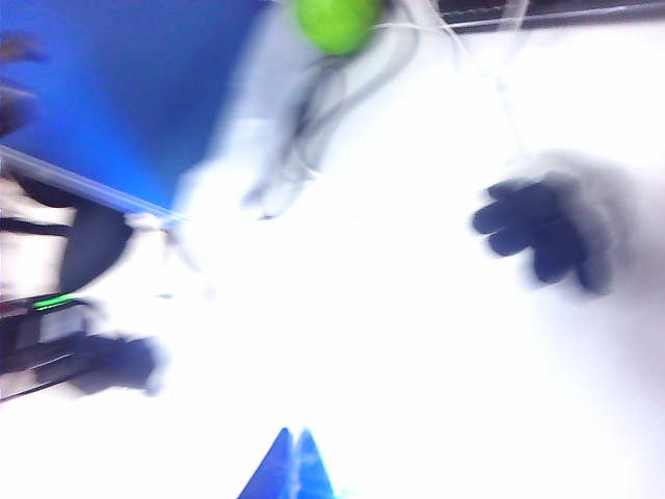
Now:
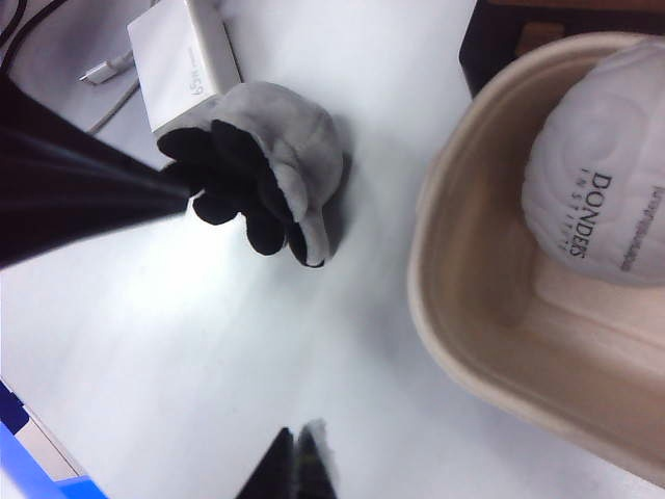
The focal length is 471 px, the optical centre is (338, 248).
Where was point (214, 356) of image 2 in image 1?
[490, 364]
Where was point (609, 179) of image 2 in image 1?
out of view
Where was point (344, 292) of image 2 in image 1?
[623, 319]
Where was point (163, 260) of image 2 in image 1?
[445, 285]
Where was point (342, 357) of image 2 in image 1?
[620, 375]
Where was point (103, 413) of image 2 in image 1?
[387, 402]
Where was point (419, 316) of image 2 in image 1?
out of view
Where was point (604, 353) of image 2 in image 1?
out of view
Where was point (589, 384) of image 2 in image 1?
out of view
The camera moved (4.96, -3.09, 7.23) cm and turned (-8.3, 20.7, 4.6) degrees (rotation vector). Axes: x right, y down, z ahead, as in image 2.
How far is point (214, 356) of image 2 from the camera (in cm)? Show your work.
In image 1: (490, 364)
Lens distortion: small
Corrected for the turn = (490, 364) rotated by (8.3, -20.7, -4.6) degrees = (319, 284)
Disparity in x = 319 − 214 = 105 px
Pixels from centre = 319 − 338 = -19 px
Depth = (focal length × move right − pixels from centre × move ahead) ÷ disparity = (471 × 4.96 − (-19) × 7.23) ÷ 105 = (2336.16 − (-137.37)) ÷ 105 = 2473.53 ÷ 105 = 23.6 cm
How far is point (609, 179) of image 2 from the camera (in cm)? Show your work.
In image 1: out of view, so can't triangulate
Depth ≈ 12.2 cm
